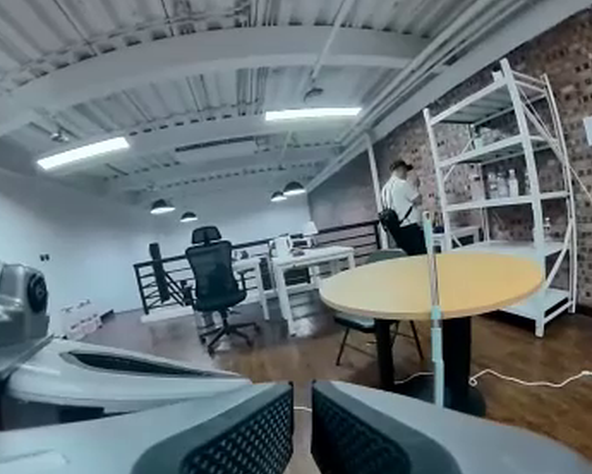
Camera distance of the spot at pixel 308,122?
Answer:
4.114 m
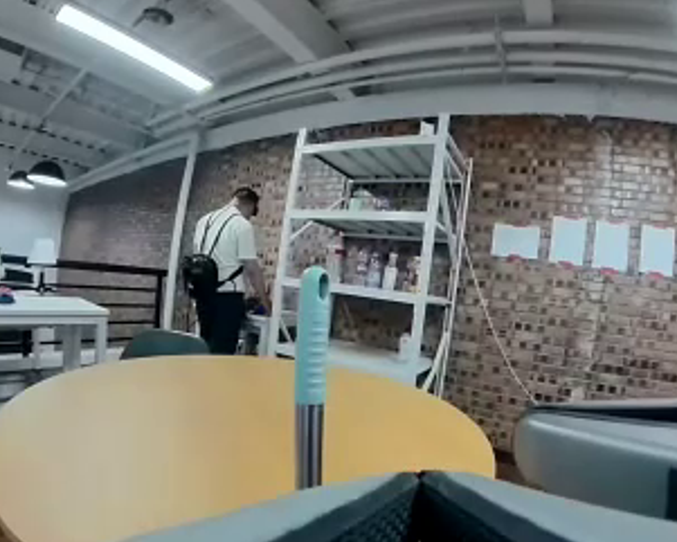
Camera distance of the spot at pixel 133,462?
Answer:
0.434 m
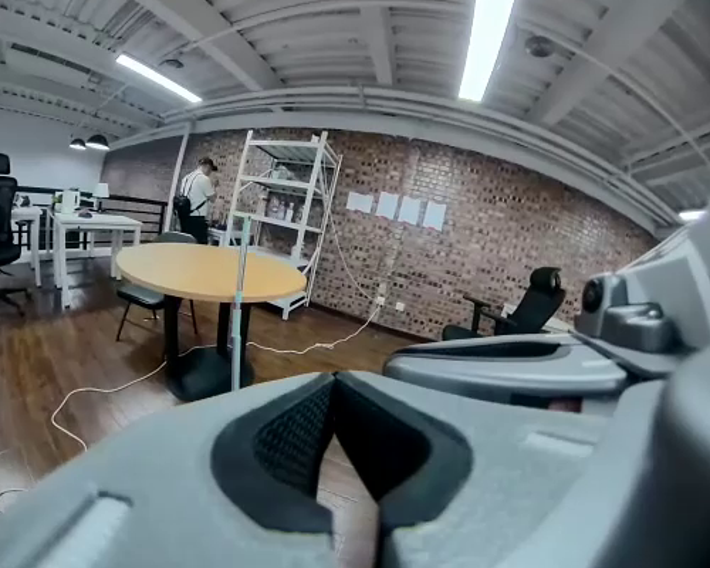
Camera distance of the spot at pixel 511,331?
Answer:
1.461 m
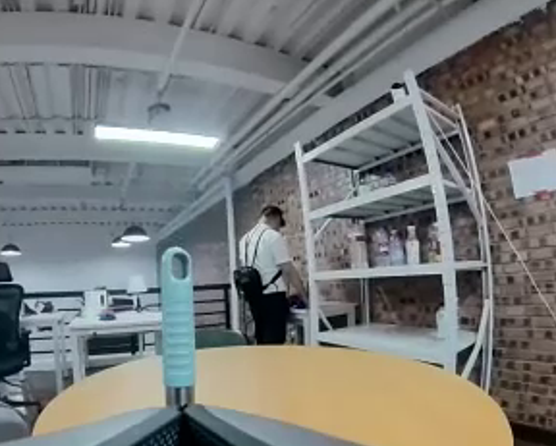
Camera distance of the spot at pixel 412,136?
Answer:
2.049 m
